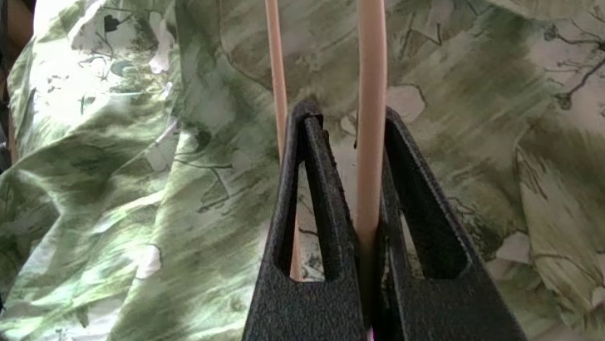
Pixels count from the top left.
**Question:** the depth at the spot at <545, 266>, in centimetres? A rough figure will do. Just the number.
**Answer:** 25

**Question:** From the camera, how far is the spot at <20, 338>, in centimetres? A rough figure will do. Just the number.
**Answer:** 33

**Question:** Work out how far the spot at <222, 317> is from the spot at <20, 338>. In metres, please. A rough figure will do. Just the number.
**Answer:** 0.13

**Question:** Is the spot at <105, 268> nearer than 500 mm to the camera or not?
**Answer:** Yes.

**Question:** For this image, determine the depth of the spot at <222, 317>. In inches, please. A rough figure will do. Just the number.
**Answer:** 12

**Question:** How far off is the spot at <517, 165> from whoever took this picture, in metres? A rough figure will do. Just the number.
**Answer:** 0.27

